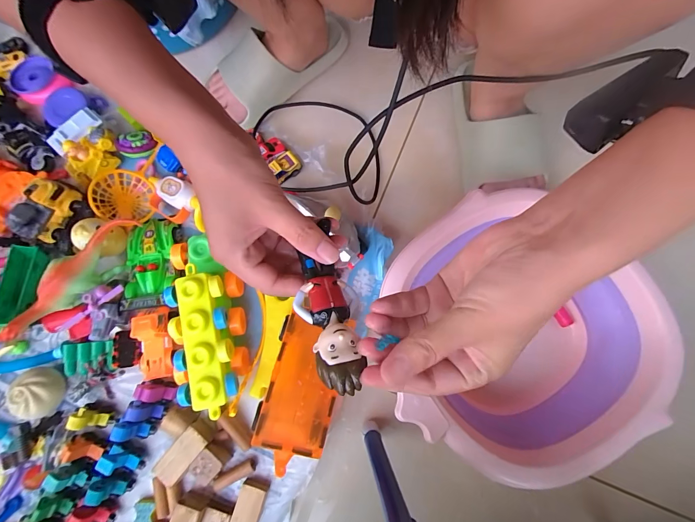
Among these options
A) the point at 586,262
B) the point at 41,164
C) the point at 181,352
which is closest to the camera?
the point at 586,262

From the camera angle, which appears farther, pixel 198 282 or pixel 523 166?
pixel 523 166

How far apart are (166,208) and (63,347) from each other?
208 mm

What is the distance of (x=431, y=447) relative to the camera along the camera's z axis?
0.395m

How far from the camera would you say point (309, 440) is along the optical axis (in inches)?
13.80

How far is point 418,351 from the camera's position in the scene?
0.569ft

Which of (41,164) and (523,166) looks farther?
(41,164)

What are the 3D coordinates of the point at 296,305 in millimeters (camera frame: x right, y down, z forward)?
(-33, 28, 208)

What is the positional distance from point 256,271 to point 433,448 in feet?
1.067

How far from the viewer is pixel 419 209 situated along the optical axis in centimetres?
45.7

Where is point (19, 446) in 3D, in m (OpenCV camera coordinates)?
(-0.377, 0.213, 0.377)

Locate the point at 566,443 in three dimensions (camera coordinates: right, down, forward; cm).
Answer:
(20.6, 17.2, 30.9)

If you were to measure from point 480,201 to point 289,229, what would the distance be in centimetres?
23.7

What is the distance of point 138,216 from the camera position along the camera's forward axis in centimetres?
45.9

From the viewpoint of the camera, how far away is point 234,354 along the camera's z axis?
15.10 inches

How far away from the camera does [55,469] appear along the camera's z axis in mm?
367

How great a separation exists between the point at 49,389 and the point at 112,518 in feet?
0.538

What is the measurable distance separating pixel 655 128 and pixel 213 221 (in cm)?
25.9

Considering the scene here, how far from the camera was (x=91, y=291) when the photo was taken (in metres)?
0.388

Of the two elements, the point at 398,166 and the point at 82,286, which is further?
the point at 398,166

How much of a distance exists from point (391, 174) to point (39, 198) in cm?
43.8

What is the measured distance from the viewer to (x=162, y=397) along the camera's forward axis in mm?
388

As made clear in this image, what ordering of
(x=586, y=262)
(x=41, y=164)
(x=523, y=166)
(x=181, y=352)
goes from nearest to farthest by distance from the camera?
1. (x=586, y=262)
2. (x=181, y=352)
3. (x=523, y=166)
4. (x=41, y=164)
